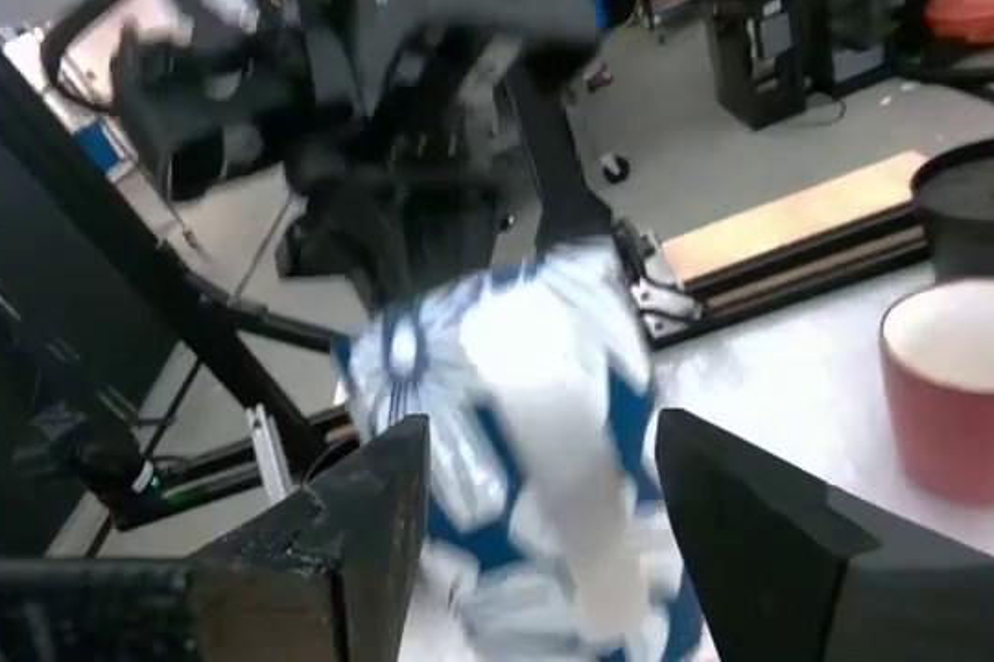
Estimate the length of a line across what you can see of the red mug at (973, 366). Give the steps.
Physical size ~ 14.3 cm
Edges: (973, 279), (973, 502)
Apparent size = 502 - 279 = 223 px
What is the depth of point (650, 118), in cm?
292.9
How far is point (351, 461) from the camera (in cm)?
8.2
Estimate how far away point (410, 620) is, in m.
0.47
